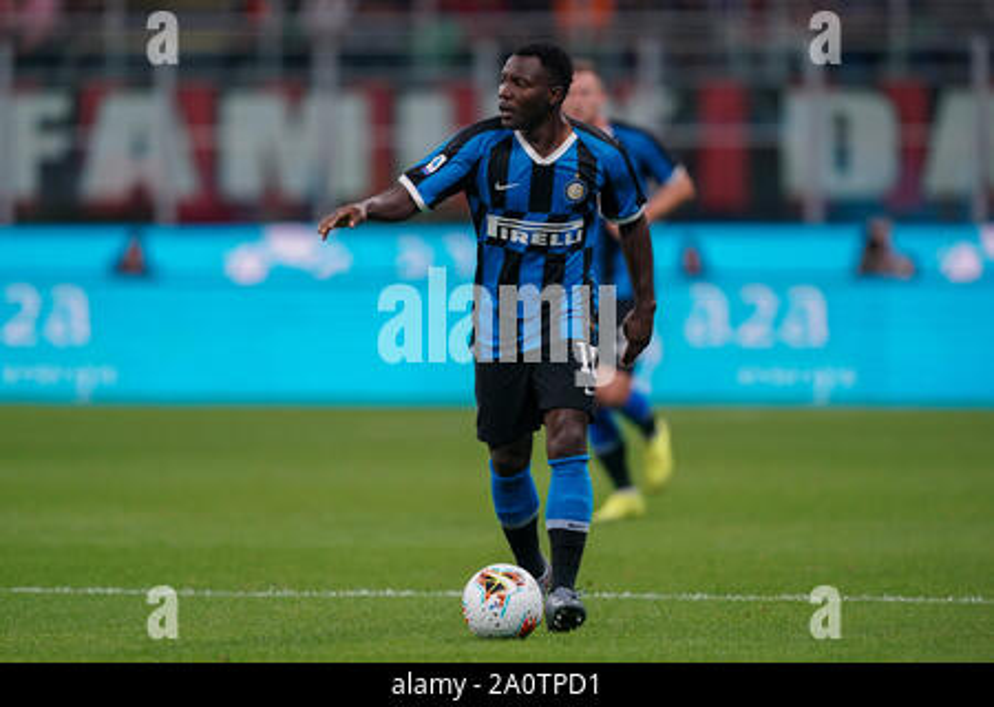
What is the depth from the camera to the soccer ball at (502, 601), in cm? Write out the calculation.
Edge pixels: (460, 602), (543, 602)
Physical size across the view ≈ 29.2 cm
Size in the image = 543 - 460 = 83 px
Focal length ≈ 3820 px
Distance from the camera = focal length * physical size / size in the image = 3820 * 29.2 / 83 = 1343.9 cm
